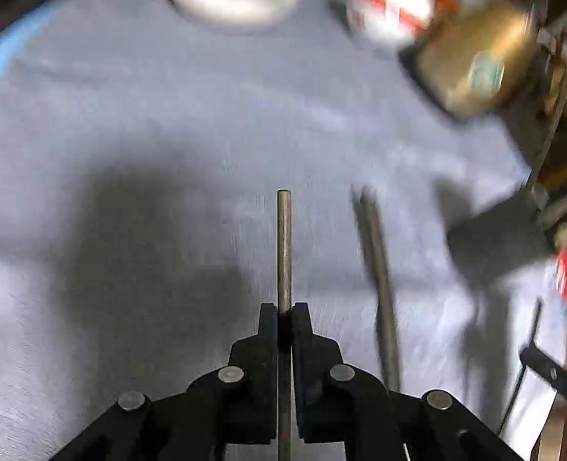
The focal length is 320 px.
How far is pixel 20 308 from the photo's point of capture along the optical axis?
0.407 ft

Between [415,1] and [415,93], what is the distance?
129 mm

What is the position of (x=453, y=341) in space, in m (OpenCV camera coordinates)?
(0.149, 0.097, 0.237)

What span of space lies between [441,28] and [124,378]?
1.737 feet

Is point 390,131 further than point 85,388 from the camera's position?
Yes

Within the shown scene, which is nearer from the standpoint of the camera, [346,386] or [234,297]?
[346,386]

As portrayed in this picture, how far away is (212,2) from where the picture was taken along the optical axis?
0.817ft

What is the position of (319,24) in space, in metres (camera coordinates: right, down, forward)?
(0.048, -0.263, 0.341)

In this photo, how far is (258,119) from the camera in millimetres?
237

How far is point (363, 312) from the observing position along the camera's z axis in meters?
0.21

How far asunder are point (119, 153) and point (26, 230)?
7.8 cm

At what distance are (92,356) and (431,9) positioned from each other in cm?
49.7

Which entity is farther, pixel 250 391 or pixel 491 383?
pixel 491 383

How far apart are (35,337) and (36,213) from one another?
0.235ft

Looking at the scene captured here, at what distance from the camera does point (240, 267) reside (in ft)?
0.62

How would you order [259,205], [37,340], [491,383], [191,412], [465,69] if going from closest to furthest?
[191,412] → [37,340] → [259,205] → [491,383] → [465,69]

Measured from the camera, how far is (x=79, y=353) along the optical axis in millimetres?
132

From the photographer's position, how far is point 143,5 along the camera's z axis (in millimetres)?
239

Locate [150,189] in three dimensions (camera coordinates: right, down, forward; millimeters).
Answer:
(-82, -26, 182)

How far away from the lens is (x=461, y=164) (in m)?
0.35

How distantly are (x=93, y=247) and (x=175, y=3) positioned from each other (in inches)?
10.54

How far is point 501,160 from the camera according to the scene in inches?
16.76

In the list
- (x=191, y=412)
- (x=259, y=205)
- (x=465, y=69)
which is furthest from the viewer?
(x=465, y=69)
